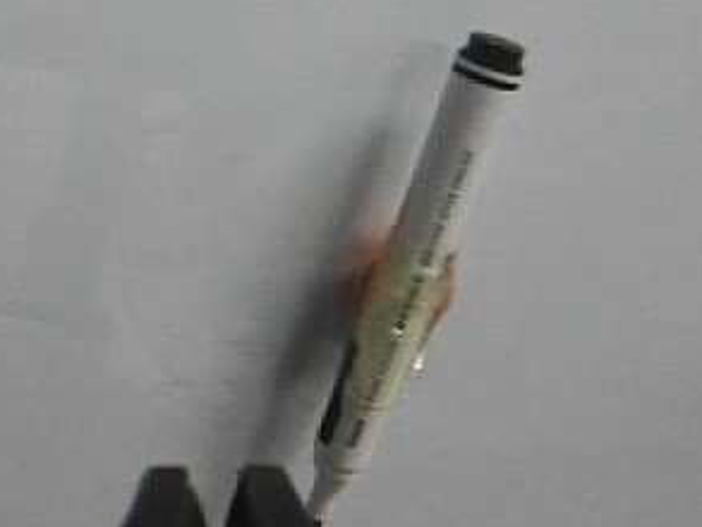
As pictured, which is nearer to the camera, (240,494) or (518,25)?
(240,494)

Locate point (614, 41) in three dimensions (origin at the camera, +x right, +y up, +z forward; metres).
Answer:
(0.063, 0.054, 0.294)

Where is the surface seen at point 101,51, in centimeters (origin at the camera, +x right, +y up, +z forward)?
(-5.0, 4.3, 23.3)

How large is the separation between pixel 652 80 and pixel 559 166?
1.22 inches

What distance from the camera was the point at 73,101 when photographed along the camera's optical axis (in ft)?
0.774

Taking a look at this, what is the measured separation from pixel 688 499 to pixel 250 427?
0.570ft

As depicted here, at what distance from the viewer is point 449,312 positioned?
12.47 inches

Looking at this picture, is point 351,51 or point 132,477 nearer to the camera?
point 351,51

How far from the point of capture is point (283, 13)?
0.247 metres

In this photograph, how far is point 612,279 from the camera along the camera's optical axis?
0.338 meters

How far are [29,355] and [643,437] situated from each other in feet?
0.666

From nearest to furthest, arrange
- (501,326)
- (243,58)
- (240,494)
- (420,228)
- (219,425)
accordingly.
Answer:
(240,494), (243,58), (420,228), (219,425), (501,326)

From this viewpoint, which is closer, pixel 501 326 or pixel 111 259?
pixel 111 259

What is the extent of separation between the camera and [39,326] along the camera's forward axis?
26.0 cm

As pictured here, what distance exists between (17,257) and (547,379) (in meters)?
0.165

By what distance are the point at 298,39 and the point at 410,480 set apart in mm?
146

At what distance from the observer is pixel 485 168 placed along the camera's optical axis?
0.974 feet

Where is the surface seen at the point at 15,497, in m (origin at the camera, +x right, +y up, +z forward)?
(-0.081, -0.057, 0.282)

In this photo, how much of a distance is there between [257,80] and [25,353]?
81 millimetres

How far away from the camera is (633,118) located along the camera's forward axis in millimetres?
310

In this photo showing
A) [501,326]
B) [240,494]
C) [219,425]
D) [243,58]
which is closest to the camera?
[240,494]

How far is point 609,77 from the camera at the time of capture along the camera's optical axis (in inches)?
11.77

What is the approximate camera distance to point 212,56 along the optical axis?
0.804ft
